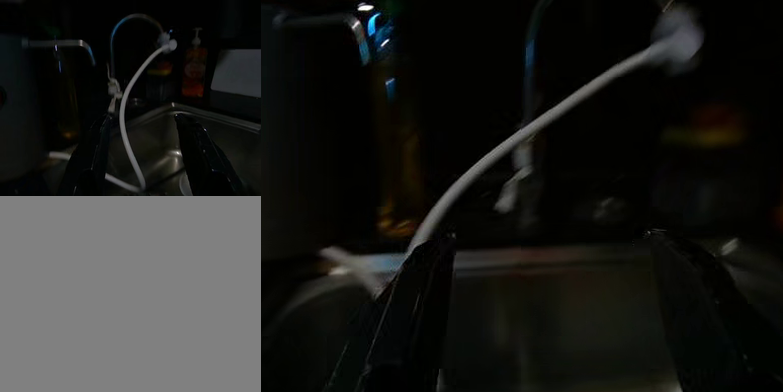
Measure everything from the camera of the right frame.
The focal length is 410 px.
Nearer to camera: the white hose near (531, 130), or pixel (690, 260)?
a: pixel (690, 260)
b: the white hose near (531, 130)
a: pixel (690, 260)
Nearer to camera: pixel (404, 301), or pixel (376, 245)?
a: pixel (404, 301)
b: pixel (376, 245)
a: pixel (404, 301)
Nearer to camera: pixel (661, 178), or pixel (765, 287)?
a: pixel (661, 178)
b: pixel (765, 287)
b: pixel (765, 287)
